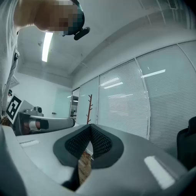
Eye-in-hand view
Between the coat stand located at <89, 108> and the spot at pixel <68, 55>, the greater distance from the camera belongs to the spot at pixel <68, 55>.
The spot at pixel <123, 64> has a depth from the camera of 1.31 m.
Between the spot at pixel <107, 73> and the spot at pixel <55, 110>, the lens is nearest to the spot at pixel <107, 73>.
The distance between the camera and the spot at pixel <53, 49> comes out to 1.61 m.
